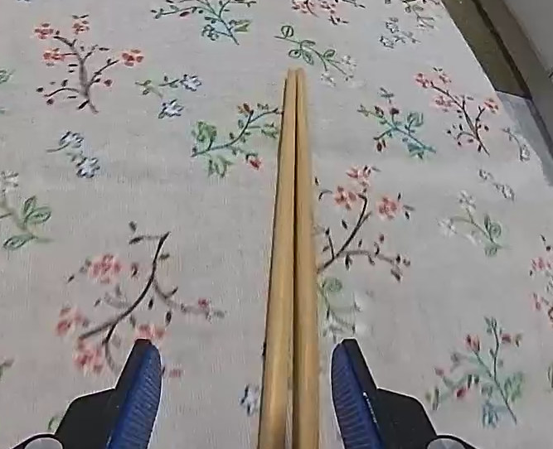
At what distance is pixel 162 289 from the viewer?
171mm

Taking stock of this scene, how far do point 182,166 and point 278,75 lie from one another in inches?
2.94

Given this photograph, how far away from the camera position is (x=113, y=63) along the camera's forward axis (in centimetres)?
21.3

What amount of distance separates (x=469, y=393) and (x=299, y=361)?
7.4cm

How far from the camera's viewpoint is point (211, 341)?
167mm

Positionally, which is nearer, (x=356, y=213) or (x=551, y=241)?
(x=356, y=213)

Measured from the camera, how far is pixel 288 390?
166 mm

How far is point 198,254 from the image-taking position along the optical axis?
0.596 feet

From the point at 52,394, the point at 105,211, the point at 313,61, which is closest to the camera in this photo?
the point at 52,394

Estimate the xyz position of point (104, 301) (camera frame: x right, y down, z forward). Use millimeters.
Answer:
(-57, 25, 162)

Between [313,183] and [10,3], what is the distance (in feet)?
0.564

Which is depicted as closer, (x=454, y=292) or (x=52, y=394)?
(x=52, y=394)

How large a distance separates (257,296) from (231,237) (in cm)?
2.5

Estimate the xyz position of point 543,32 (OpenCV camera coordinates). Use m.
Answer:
(0.507, -0.362, 0.825)

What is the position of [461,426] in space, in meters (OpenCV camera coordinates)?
(0.072, 0.078, 0.178)

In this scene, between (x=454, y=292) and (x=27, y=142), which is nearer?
(x=27, y=142)

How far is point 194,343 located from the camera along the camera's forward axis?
165 mm

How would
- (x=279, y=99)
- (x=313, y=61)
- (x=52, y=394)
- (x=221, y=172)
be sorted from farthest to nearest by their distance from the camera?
(x=313, y=61) > (x=279, y=99) > (x=221, y=172) > (x=52, y=394)

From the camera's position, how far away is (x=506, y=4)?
913 mm

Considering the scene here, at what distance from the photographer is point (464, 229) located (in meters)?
0.228

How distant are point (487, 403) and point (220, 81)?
0.595 ft

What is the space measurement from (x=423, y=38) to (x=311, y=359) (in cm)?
22.2

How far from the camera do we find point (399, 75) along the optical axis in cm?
27.1
